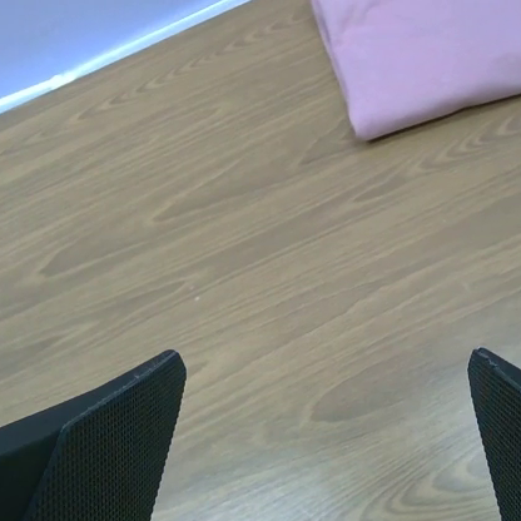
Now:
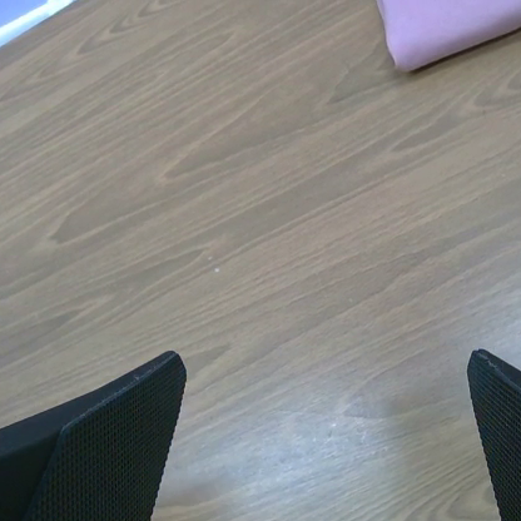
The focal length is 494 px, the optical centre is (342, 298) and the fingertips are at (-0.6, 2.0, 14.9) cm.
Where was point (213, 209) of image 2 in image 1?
[196, 248]
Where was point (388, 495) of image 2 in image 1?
[349, 488]
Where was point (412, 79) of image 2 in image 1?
[369, 147]
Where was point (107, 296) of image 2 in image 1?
[90, 322]
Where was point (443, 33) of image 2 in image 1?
[395, 111]
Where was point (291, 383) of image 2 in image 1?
[262, 394]
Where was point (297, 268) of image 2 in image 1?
[270, 296]
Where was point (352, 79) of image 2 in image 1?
[320, 146]
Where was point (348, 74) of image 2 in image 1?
[317, 142]
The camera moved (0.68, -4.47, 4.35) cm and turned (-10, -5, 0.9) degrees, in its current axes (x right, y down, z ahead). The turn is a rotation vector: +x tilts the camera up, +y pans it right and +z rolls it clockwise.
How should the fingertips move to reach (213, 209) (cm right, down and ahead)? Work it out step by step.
Match in image 1: (196, 248)
Lens distortion: small
Without the rotation = (196, 248) rotated by (10, 5, -0.9) degrees = (236, 163)
Disparity in y = 163 − 209 = -46 px
Pixels from centre = 163 − 298 = -135 px
Depth = (focal length × move down − pixels from centre × move ahead) / disparity = (494 × (-4.47) − (-135) × 4.35) / (-46) = (-2208.18 − (-587.25)) / (-46) = -1620.93 / (-46) = 35.2 cm
Right of the camera = (x − centre x) × depth / focal length = (213 − 342) × 35.2 / 494 = -9.2 cm
Down from the camera = (y − centre y) × depth / focal length = (209 − 298) × 35.2 / 494 = -6.3 cm
Offset = (right, down, depth) − fingertips = (-9.2, -6.3, 35.2) − (-0.6, 2.0, 14.9) = (-8.6, -8.3, 20.3) cm
Between the fingers? no
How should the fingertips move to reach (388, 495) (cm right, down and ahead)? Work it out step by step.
Match in image 1: (349, 488)
Lens distortion: small
Without the rotation = (349, 488) rotated by (10, 5, -0.9) degrees = (393, 395)
Disparity in y = 395 − 495 = -100 px
Pixels from centre = 395 − 298 = 97 px
Depth = (focal length × move down − pixels from centre × move ahead) / disparity = (494 × (-4.47) − 97 × 4.35) / (-100) = (-2208.18 − 421.95) / (-100) = -2630.13 / (-100) = 26.3 cm
Right of the camera = (x − centre x) × depth / focal length = (388 − 342) × 26.3 / 494 = 2.4 cm
Down from the camera = (y − centre y) × depth / focal length = (495 − 298) × 26.3 / 494 = 10.5 cm
Offset = (right, down, depth) − fingertips = (2.4, 10.5, 26.3) − (-0.6, 2.0, 14.9) = (3.0, 8.5, 11.4) cm
Between the fingers? no
